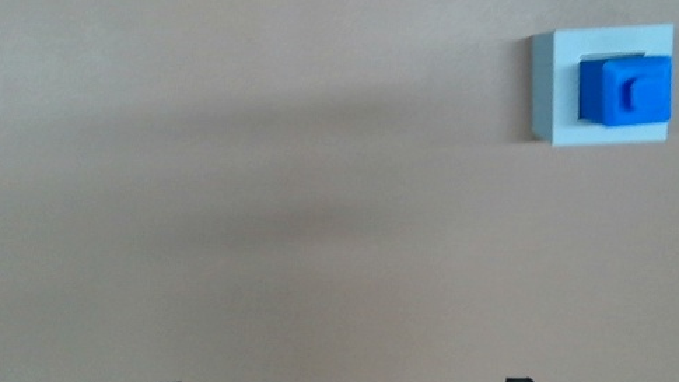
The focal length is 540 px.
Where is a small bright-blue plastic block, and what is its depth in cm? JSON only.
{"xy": [625, 91], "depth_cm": 37.6}
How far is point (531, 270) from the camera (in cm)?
54.1
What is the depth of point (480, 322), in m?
0.557
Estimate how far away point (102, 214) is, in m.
0.553
